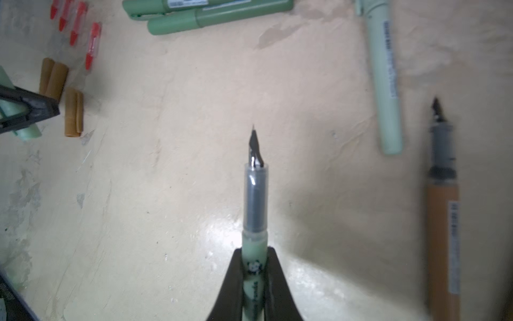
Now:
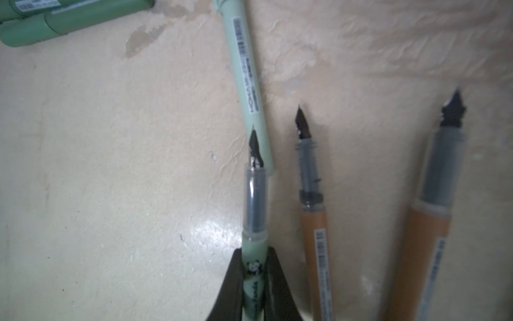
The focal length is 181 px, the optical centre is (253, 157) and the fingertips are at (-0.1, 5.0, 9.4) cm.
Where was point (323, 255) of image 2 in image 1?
[456, 225]
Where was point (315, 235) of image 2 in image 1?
[450, 206]
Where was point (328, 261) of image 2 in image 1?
[458, 232]
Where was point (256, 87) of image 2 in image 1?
[395, 77]
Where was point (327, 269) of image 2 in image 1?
[458, 237]
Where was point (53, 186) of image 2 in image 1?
[164, 151]
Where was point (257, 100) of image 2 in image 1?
[396, 88]
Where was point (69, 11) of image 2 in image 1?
[217, 9]
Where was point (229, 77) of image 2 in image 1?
[360, 70]
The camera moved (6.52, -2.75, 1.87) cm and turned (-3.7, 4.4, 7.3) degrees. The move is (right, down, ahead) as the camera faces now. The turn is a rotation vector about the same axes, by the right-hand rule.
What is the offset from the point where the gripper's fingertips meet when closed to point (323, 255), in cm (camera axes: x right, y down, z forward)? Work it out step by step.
Match in image 1: (456, 225)
Lens distortion: small
With the camera's turn undone = (456, 225) rotated by (3.7, -4.4, -7.3) degrees = (430, 184)
Disparity in x = 430 - 323 = 107 px
Pixels from centre = 430 - 253 = 177 px
Depth = (focal length * move right - pixels from centre * move ahead) / disparity = (181 * 6.52 - 177 * 1.87) / 107 = (1180.12 - 330.99) / 107 = 849.13 / 107 = 7.9 cm
Right of the camera ~ 3.1 cm
Down from the camera ~ 4.0 cm
Offset = (right, down, depth) - fingertips = (3.1, 4.0, 7.9) - (-0.1, 5.0, 9.4) = (3.2, -1.0, -1.5) cm
Would closing now pinch that exact spot? maybe
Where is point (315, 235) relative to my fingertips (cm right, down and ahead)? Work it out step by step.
Match in image 1: (450, 206)
Lens distortion: small
With the camera's turn undone = (450, 206) rotated by (3.7, -4.4, -7.3) degrees = (424, 168)
Disparity in x = 424 - 315 = 109 px
Pixels from centre = 424 - 253 = 171 px
Depth = (focal length * move right - pixels from centre * move ahead) / disparity = (181 * 6.52 - 171 * 1.87) / 109 = (1180.12 - 319.77) / 109 = 860.35 / 109 = 7.9 cm
Right of the camera ~ 2.7 cm
Down from the camera ~ 3.2 cm
Offset = (right, down, depth) - fingertips = (2.7, 3.2, 7.9) - (-0.1, 5.0, 9.4) = (2.8, -1.8, -1.5) cm
Would closing now pinch that exact spot? no
